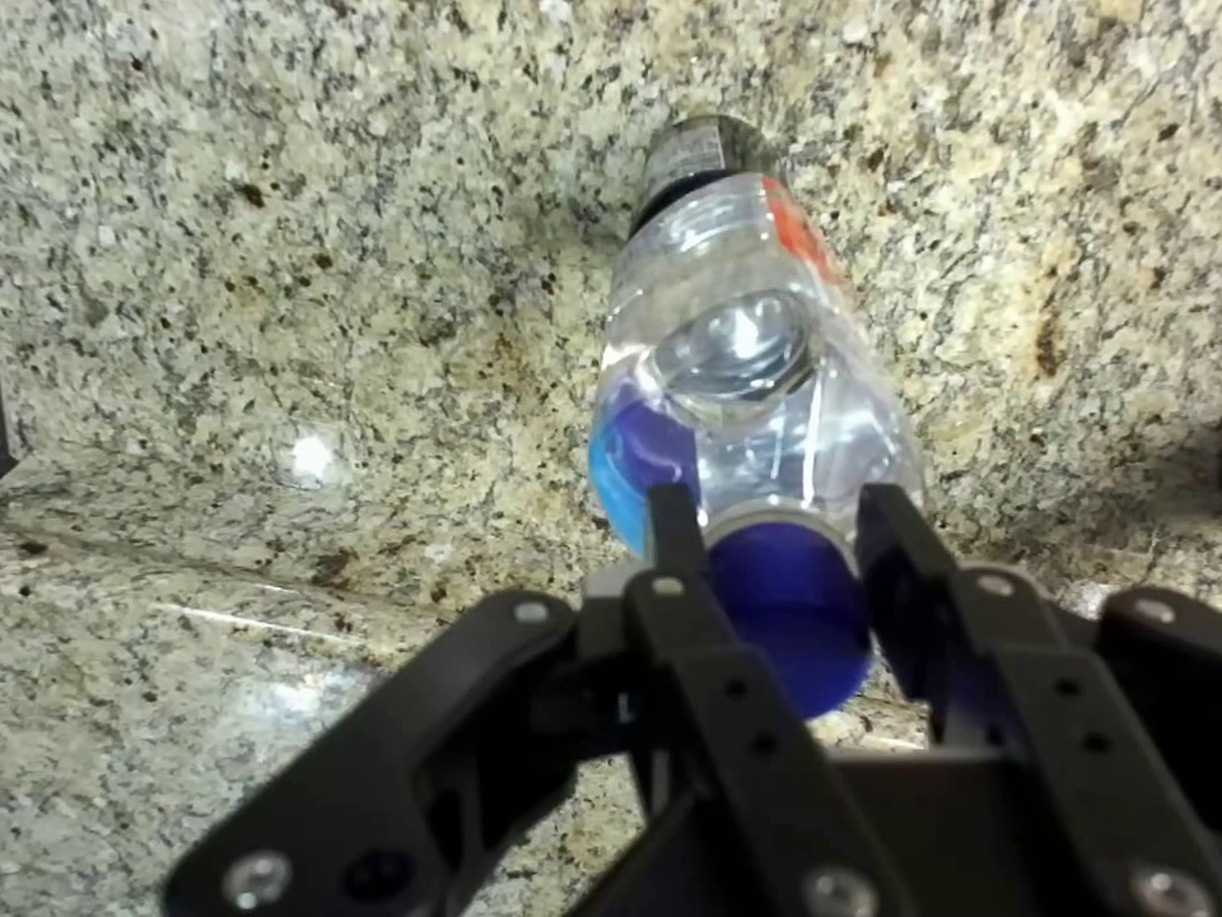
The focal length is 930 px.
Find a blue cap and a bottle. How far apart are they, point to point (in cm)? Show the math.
Blue cap: pixel (780, 575), depth ≈ 15.5 cm
Bottle: pixel (752, 415), depth ≈ 18.8 cm
Difference across the image ≈ 2.8 cm
Depth difference = 18.8 - 15.5 = 3.3 cm
Distance = √(difference across the image² + depth difference²) = √(2.8² + 3.3²) = 4.3 cm
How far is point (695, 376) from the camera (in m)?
0.20
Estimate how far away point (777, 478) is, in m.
0.18
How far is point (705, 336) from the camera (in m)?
0.20
